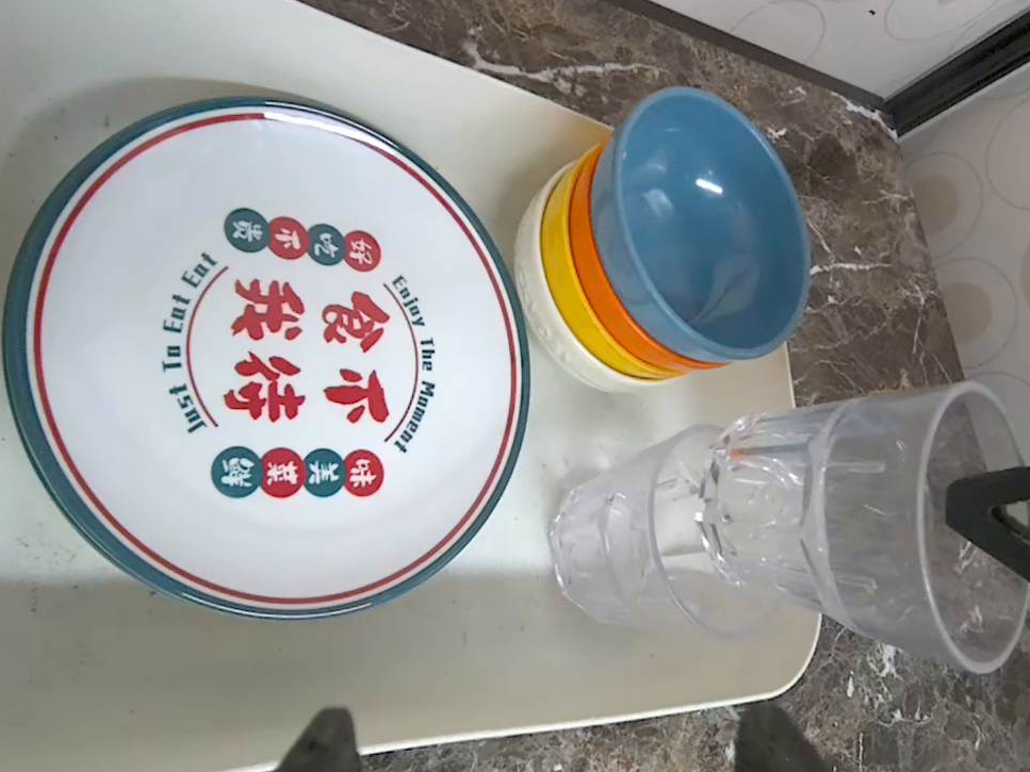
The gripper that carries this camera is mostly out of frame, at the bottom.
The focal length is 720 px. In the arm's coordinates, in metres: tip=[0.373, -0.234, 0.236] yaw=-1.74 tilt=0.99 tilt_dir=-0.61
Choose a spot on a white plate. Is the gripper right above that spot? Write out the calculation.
White plate: pixel (274, 447)
Going straight down, the gripper lands at: (212, 700)
Error right in the picture ~ 0.006 m
Error up in the picture ~ 0.085 m
Picture right, in the arm's axes = (cos(yaw), sin(yaw)) = (cos(-1.74), sin(-1.74)) = (-0.168, -0.986)
Picture up, in the arm's axes = (-sin(yaw), cos(yaw)) = (0.986, -0.168)
Move = error right * picture right + error up * picture up = 0.006 * (-0.168, -0.986) + 0.085 * (0.986, -0.168) = (0.083, -0.020) m
New position = tip + move = (0.373, -0.234) + (0.083, -0.020) = (0.456, -0.254) m
Length of the move = sqrt(0.083**2 + (-0.020)**2) = 0.085 m
Lined up (within 0.02 m)? 0.085 >= 0.02, so no
